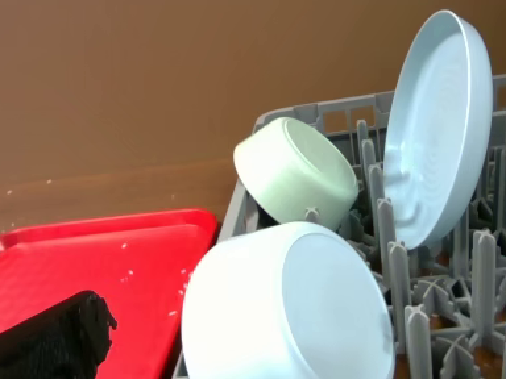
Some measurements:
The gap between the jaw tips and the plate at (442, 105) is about 0.292 meters.
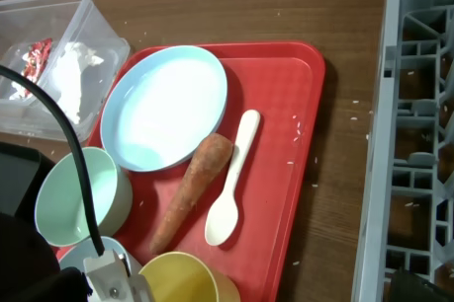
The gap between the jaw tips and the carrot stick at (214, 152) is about 0.247 meters.
